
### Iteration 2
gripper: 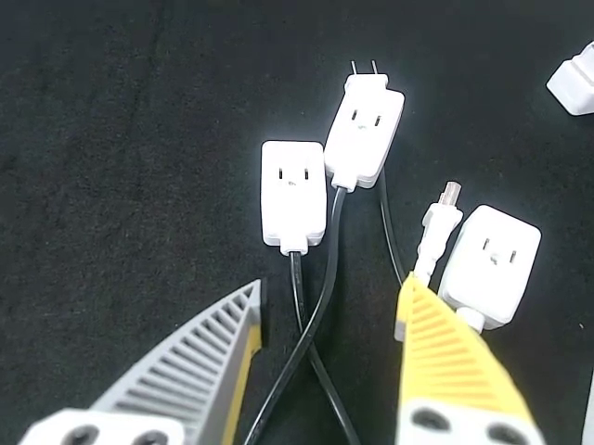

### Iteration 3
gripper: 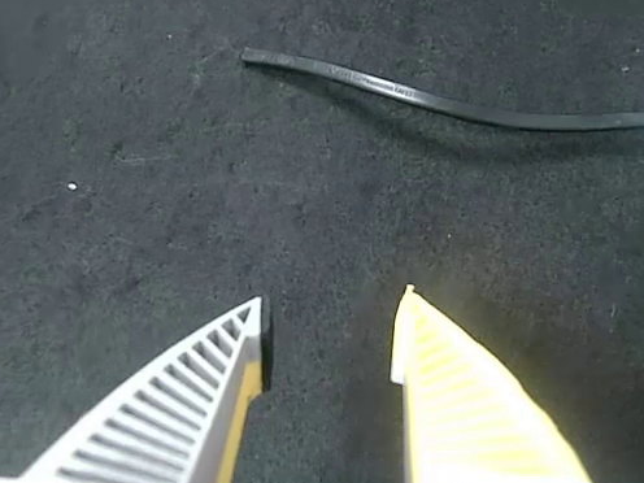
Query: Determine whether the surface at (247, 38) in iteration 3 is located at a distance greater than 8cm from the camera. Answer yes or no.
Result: Yes.
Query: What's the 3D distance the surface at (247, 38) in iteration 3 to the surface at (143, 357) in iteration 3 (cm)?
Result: 10.8
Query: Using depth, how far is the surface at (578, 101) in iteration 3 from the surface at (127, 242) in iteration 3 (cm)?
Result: 14.3
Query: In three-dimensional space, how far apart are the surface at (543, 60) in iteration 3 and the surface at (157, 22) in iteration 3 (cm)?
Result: 12.7
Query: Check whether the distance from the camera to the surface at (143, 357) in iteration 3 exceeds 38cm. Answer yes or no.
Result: No.
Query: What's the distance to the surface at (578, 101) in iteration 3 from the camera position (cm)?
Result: 18.0
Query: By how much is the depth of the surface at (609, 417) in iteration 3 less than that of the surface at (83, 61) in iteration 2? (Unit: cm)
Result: 8.7
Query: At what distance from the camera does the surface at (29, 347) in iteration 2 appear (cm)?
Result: 17.1
